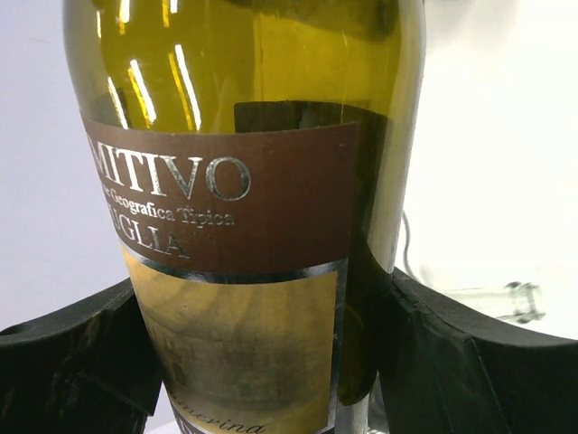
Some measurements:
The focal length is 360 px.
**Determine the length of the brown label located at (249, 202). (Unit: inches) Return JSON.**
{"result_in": 1.9}

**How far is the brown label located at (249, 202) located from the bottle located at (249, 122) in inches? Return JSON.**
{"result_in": 0.5}

